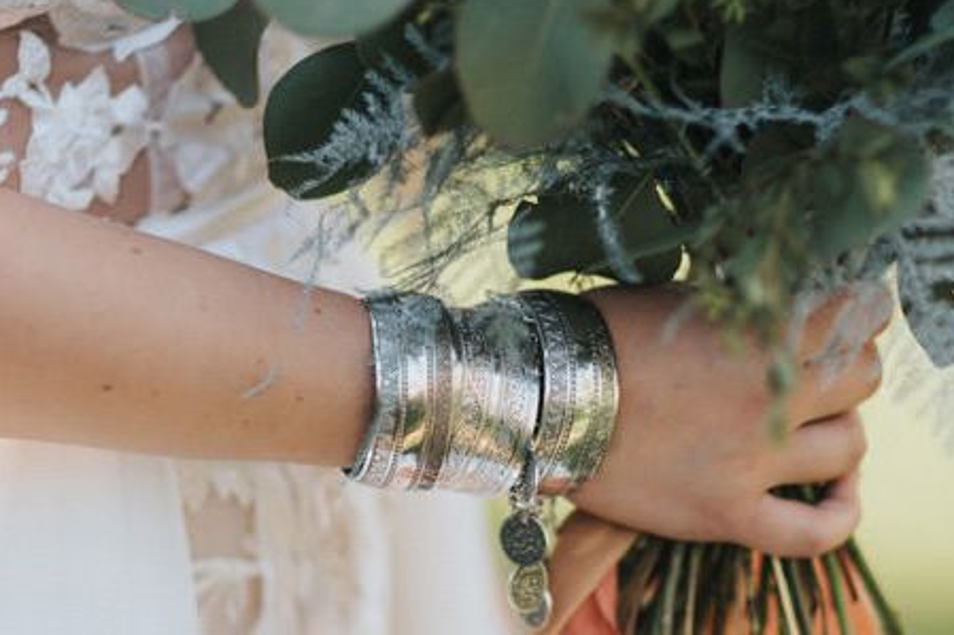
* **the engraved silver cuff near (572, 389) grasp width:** 2.4cm.
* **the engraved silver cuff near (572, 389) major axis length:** 6.0cm.
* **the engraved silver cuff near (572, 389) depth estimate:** 85.7cm.
